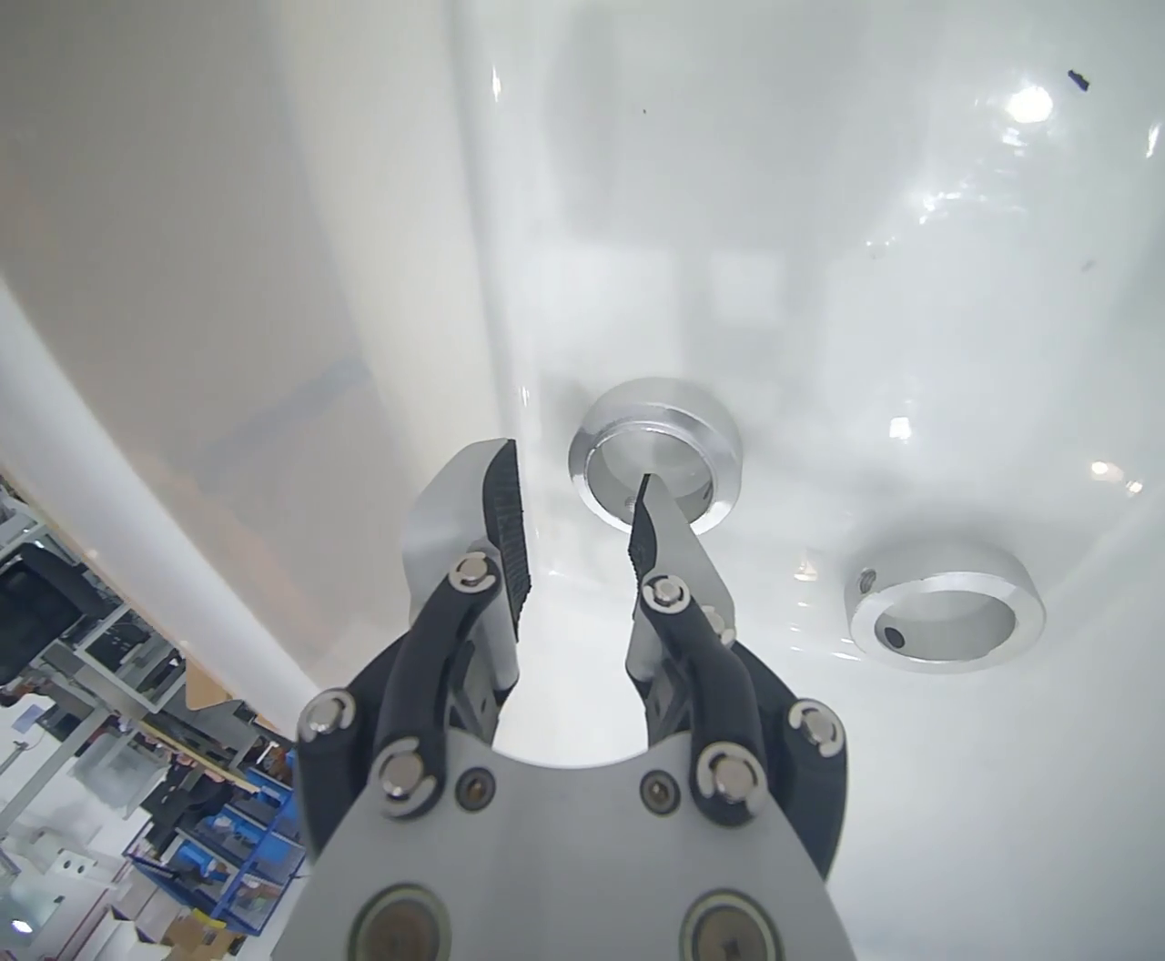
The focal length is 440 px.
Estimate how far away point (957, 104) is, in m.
0.067
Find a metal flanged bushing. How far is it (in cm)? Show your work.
Pixel: (653, 425)
Edge pixels: (569, 452), (742, 457)
Size in pixels = sqrt((742 - 569)**2 + (457 - 452)**2) = 173 px
True size ~ 4.9 cm
Depth = focal length * true size / size in pixels = 440 * 4.9 / 173 = 12.5 cm
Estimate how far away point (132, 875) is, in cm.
283.3
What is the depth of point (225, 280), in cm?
10.1
